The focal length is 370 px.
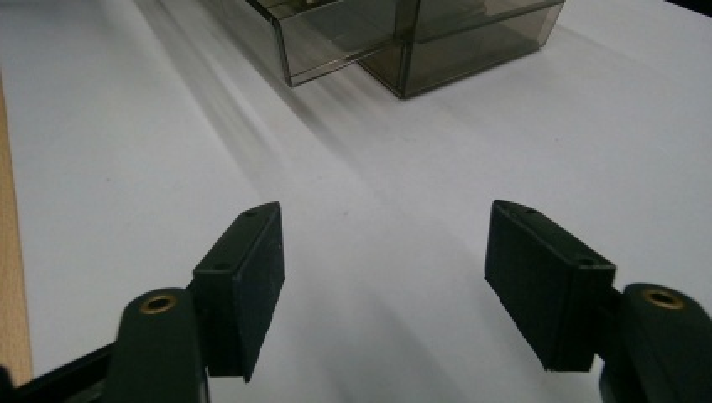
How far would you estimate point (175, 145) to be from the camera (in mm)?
185

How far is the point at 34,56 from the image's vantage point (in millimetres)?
231

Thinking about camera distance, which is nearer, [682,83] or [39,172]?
[39,172]

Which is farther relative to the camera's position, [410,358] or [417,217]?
[417,217]

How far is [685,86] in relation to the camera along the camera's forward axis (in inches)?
9.53

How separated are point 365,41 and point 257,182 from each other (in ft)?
0.281

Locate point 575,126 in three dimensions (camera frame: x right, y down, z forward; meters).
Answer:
(0.127, -0.044, 0.209)

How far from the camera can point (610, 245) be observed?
0.512ft

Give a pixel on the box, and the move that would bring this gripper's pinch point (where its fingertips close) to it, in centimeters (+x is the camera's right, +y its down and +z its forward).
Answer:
(403, 37), offset (1.7, -9.4, 7.7)

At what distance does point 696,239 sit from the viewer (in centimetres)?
16.0

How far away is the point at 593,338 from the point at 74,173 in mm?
208

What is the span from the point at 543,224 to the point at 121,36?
29.3 centimetres

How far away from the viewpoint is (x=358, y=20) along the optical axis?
0.168m

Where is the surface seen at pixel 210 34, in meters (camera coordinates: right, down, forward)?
(-0.103, -0.121, 0.260)

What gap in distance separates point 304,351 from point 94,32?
0.883 feet

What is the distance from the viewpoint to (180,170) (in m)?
0.175

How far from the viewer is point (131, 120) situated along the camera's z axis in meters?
0.196

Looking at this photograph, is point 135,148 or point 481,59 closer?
point 135,148
